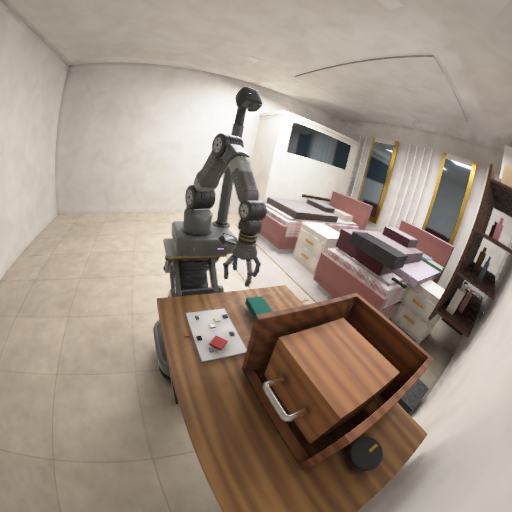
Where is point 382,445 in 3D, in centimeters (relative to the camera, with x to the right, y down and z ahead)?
(34.4, 51.5, 37.5)

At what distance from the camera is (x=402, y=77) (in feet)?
5.484

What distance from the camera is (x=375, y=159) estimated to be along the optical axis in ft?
13.737

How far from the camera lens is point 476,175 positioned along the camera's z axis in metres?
2.322

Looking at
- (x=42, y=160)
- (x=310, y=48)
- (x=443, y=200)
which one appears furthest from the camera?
(x=443, y=200)

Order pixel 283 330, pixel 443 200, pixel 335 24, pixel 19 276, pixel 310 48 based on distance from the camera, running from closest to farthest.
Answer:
pixel 283 330, pixel 335 24, pixel 19 276, pixel 310 48, pixel 443 200

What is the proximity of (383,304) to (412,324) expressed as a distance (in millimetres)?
655

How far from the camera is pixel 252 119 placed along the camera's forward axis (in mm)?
4026

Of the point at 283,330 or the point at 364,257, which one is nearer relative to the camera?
the point at 283,330

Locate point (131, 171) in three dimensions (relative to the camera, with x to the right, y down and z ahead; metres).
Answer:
(-2.332, -1.583, 3.503)

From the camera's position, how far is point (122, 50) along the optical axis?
1909mm

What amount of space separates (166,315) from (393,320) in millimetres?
2520

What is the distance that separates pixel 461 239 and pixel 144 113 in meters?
6.141

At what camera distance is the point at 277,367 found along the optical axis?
0.503 metres

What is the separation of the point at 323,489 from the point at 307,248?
9.400ft

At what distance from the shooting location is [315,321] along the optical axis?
604 mm

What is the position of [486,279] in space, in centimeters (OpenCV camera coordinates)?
(238.6, 24.3, 139.8)

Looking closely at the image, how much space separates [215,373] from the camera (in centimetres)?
55.8

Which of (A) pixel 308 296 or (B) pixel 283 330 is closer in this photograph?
(B) pixel 283 330

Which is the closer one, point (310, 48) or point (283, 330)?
point (283, 330)

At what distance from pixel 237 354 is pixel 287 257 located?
2724 millimetres

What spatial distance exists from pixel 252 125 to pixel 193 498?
5254 mm

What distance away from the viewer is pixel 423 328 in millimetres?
1844
